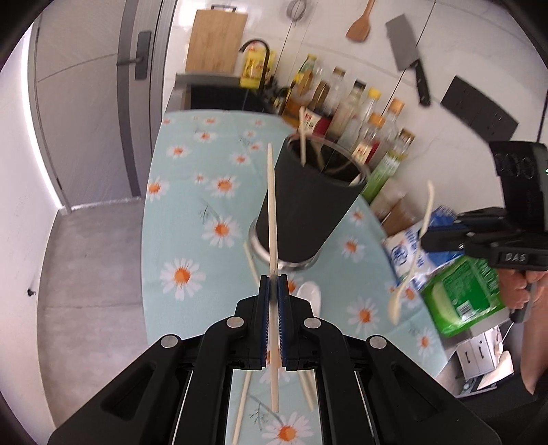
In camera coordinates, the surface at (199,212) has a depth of 331 mm.
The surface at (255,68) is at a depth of 834 mm.
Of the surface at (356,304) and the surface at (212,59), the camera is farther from the surface at (212,59).
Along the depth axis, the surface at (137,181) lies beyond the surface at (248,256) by 908 mm.
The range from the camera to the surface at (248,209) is 365 mm.
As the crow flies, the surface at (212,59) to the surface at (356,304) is 1143 mm.
